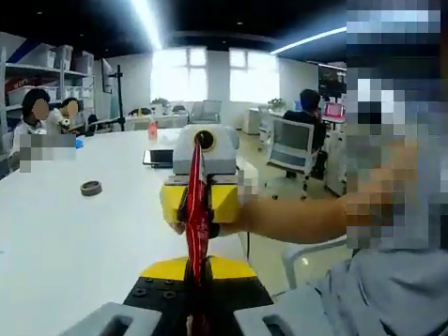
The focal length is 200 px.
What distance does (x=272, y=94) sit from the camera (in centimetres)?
531.3

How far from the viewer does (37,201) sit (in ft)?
1.50

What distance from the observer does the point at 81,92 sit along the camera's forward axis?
3.12 m

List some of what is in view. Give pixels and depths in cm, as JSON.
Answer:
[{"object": "phone", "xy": [156, 157], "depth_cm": 81.2}, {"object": "thin red coffee pouch", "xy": [196, 222], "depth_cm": 11.6}, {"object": "long white table", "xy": [43, 248], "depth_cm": 28.6}, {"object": "tape roll", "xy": [89, 187], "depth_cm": 56.3}]

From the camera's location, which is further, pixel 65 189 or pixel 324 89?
pixel 324 89

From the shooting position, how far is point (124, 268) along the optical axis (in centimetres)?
30.4

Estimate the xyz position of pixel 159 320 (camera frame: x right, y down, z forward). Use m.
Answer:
(-0.020, 0.052, 0.050)

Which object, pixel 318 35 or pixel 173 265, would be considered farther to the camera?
pixel 318 35

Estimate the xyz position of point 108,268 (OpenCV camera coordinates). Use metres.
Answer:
(-0.213, 0.194, 0.293)

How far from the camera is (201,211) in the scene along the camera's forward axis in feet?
0.39

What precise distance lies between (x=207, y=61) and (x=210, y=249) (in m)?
5.24

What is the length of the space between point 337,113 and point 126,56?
4.85 meters

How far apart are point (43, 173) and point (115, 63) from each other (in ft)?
15.28

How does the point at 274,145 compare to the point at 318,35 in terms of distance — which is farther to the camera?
the point at 318,35

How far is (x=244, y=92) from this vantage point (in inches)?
202.45

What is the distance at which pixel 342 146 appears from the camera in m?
2.10

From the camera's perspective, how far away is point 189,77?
470.6 cm

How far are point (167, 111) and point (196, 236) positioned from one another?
11.874 ft
